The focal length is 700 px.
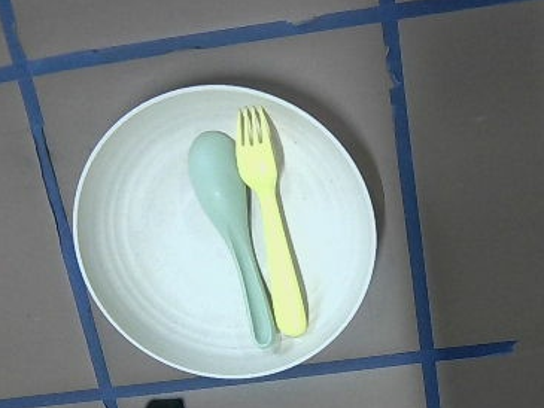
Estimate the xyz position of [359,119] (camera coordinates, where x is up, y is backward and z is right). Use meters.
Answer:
(0.055, -0.455, 0.057)

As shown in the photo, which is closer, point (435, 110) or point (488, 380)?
point (435, 110)

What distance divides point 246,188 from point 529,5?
0.703ft

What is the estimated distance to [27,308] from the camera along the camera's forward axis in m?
0.52

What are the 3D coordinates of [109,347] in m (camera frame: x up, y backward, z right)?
(-0.105, -0.517, -0.118)

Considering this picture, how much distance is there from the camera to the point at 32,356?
0.53m

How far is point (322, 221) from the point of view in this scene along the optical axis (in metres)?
0.47

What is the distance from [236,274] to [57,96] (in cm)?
16.6

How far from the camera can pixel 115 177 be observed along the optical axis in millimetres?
476

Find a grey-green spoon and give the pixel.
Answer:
(230, 227)

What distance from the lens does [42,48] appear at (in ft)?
1.54

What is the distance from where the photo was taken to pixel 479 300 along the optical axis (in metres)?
0.47

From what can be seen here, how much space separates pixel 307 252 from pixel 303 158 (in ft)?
0.21

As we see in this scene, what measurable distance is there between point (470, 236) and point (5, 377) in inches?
13.97

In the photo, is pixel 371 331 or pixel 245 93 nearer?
pixel 245 93

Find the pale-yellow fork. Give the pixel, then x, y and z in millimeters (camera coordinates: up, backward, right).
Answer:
(272, 241), at (-25, -466, 0)

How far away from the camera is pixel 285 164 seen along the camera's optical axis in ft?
1.53

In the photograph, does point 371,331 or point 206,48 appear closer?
point 206,48

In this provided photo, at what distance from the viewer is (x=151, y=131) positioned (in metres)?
0.47
